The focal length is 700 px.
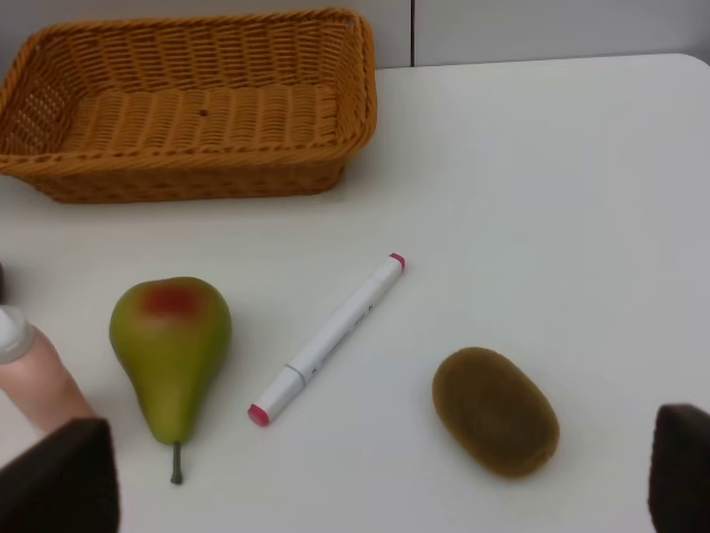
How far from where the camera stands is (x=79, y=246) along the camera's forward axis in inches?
20.88

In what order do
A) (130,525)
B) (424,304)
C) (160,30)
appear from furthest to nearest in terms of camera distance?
(160,30)
(424,304)
(130,525)

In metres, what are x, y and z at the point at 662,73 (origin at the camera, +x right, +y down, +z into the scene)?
(0.276, -0.172, 0.632)

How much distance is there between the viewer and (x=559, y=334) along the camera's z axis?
452mm

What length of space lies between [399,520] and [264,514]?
74 mm

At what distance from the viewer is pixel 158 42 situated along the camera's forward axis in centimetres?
62.3

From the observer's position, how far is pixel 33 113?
58.4 cm

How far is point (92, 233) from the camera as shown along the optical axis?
539 millimetres

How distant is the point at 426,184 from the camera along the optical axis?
0.556m

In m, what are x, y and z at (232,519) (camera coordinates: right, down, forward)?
(-0.067, 0.138, 0.385)

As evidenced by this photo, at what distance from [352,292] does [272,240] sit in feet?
0.263

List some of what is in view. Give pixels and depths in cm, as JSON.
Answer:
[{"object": "marker", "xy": [327, 338], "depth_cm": 44.7}]

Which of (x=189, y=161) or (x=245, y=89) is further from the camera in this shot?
(x=245, y=89)

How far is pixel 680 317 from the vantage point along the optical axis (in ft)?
1.493

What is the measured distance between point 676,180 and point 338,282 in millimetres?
274

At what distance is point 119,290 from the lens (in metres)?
0.499

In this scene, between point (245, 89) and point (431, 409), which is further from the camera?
point (245, 89)

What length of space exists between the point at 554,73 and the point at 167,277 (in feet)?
1.282
